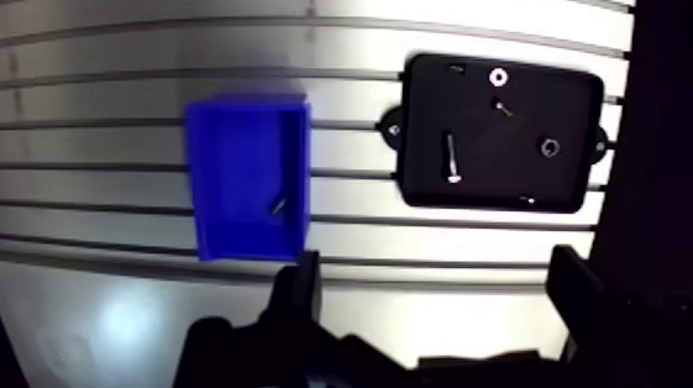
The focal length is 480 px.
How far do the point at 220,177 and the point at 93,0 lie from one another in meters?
0.233

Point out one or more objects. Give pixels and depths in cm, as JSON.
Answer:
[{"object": "bolt", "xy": [450, 155], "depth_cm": 45.1}, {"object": "tray", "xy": [500, 178], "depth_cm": 46.9}, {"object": "table", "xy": [104, 103], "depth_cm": 44.7}, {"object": "bin", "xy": [227, 166], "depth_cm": 46.9}]

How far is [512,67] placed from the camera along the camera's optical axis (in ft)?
1.386

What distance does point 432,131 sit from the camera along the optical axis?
0.453m

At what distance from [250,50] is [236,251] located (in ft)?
0.651

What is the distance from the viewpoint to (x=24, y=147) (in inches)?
18.30

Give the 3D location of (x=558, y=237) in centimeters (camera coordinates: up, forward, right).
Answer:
(-4.9, 49.7, 24.0)

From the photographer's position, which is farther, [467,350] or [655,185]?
[655,185]

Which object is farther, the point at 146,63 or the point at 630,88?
the point at 630,88

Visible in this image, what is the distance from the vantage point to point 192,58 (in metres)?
0.431

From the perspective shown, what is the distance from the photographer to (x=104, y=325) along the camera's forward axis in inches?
21.31

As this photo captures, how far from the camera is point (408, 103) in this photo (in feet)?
1.422

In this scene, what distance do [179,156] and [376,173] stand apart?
0.203 m

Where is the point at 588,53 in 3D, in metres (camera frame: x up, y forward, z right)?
(0.143, 0.420, 0.244)

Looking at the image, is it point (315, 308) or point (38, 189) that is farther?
point (38, 189)

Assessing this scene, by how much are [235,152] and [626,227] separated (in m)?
1.584

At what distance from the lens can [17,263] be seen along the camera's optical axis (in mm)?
513

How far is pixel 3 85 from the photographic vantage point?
441 millimetres
